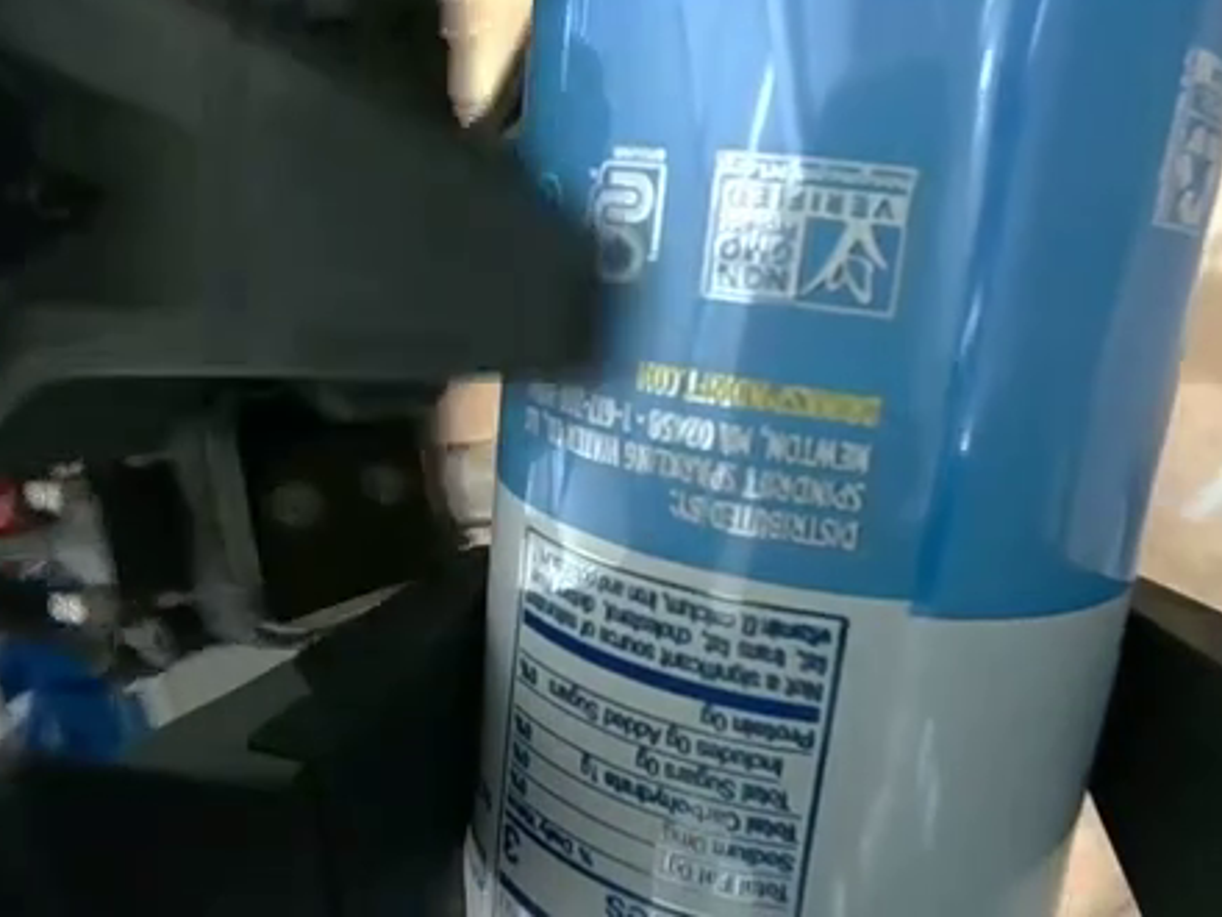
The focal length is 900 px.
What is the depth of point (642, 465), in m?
0.067
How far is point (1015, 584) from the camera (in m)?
0.068
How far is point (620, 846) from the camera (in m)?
0.071
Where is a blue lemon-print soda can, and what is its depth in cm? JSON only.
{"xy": [879, 115], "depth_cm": 6.0}
